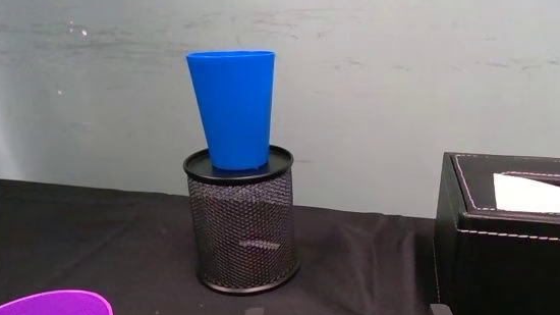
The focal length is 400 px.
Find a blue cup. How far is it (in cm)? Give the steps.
Pixel: (231, 81)
Endpoints: (200, 110), (270, 110)
Span in the image = 270 − 200 = 70 px
Actual span ≈ 5.0 cm
Distance from the camera = focal length × actual span ÷ span in the image = 400 × 5.0 ÷ 70 = 28.6 cm
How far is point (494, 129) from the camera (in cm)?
68.8
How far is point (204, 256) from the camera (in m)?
0.31
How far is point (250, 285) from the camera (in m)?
0.31
